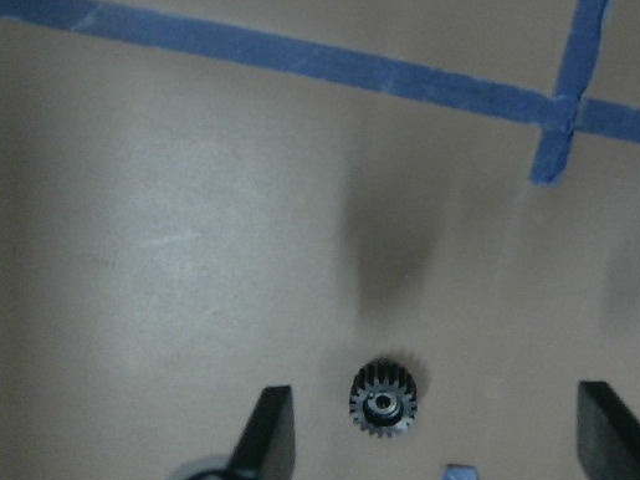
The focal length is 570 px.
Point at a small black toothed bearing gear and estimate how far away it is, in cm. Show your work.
Position in the image: (383, 396)
Edges: (383, 360), (383, 435)
Size in the image = 435 - 360 = 75 px
True size: about 2.5 cm
Distance = focal length * true size / size in the image = 570 * 2.5 / 75 = 19.0 cm
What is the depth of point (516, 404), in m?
0.193
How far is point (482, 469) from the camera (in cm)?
19.9
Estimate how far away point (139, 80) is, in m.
0.167
